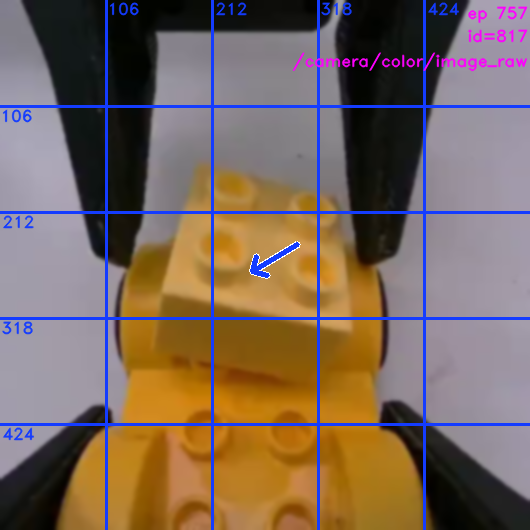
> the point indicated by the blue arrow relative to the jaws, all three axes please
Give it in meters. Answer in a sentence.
That's 0.000 meters to the right, 0.038 meters up and 0.000 meters forward.
